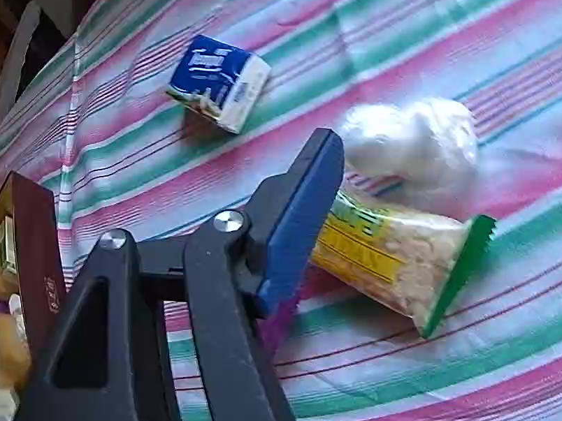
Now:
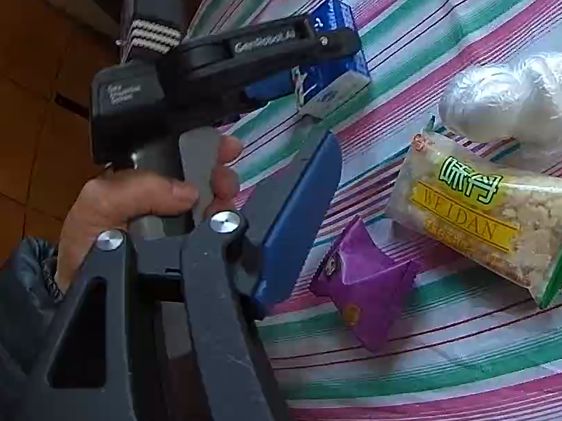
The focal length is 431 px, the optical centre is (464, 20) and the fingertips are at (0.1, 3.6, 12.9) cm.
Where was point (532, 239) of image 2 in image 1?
[416, 271]
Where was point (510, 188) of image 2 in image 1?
[394, 222]
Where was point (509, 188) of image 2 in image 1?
[393, 222]
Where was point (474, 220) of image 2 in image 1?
[359, 250]
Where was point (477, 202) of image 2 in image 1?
[362, 233]
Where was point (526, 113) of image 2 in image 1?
[412, 153]
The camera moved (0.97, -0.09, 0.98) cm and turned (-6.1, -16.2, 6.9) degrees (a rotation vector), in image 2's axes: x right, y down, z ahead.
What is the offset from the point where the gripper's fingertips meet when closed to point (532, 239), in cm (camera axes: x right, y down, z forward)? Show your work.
In image 1: (416, 271)
Lens distortion: too large to triangulate
Estimated depth ≈ 15.4 cm
Right of the camera ≈ 2.7 cm
Down from the camera ≈ 8.7 cm
From the fingertips = (right, down, depth) − fingertips = (2.7, 8.7, 15.4) − (0.1, 3.6, 12.9) = (2.6, 5.1, 2.5) cm
Would closing now pinch that exact spot? no
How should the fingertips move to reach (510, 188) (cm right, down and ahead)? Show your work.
In image 1: (394, 222)
Lens distortion: too large to triangulate
Estimated depth ≈ 16.7 cm
Right of the camera ≈ 1.9 cm
Down from the camera ≈ 6.9 cm
From the fingertips = (right, down, depth) − fingertips = (1.9, 6.9, 16.7) − (0.1, 3.6, 12.9) = (1.8, 3.3, 3.8) cm
Would closing now pinch that exact spot? no
